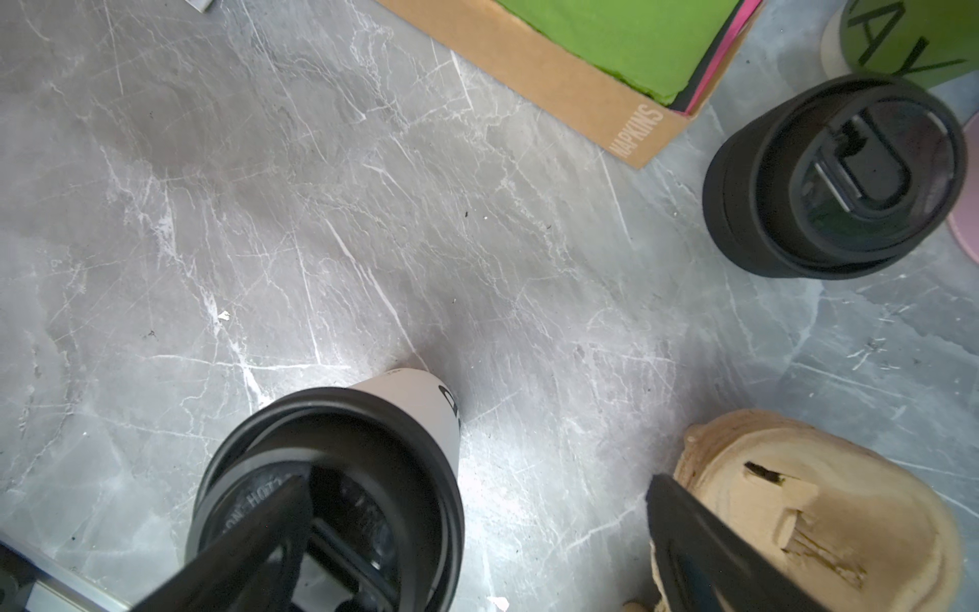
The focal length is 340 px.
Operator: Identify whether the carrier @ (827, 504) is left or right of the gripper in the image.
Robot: Right
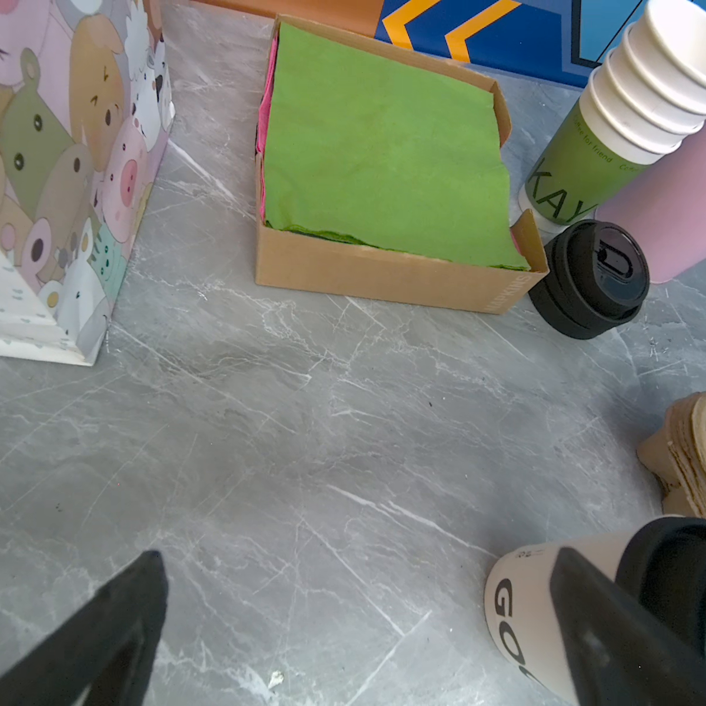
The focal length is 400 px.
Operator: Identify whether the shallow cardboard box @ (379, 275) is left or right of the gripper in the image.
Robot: Right
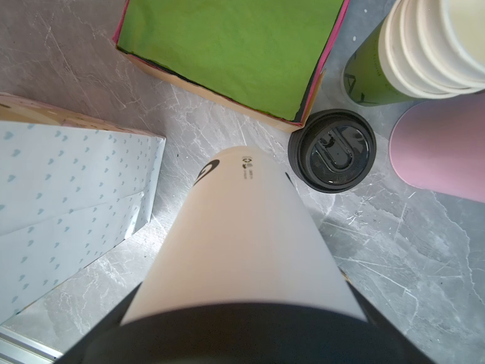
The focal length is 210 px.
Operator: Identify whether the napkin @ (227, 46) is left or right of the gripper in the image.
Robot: Left
